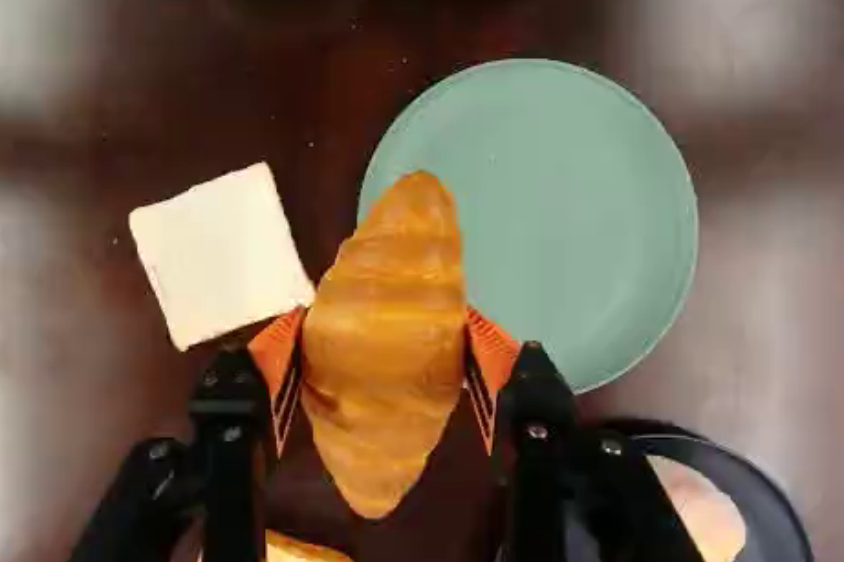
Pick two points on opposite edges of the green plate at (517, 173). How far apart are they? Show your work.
Physical span ≈ 25.1 cm
Edges: (421, 96), (679, 304)
Span in the image = √((679 − 421)² + (304 − 96)²) = 331 px
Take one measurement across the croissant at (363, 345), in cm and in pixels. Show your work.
Physical span ≈ 5.7 cm
Edges: (302, 345), (462, 345)
Span in the image = 462 − 302 = 160 px
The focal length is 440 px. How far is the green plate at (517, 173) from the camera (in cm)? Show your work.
Depth = focal length × physical span / span in the image = 440 × 25.1 / 331 = 33.4 cm
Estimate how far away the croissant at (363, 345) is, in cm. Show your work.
Depth = focal length × physical span / span in the image = 440 × 5.7 / 160 = 15.7 cm
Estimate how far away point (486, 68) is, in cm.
33.1
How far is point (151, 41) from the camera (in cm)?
34.7
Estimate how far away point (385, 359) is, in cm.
15.0
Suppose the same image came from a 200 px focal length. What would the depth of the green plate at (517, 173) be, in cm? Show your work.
Depth = focal length × physical span / span in the image = 200 × 25.1 / 331 = 15.2 cm
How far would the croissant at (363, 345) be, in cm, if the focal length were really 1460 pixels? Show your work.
Depth = focal length × physical span / span in the image = 1460 × 5.7 / 160 = 52.0 cm
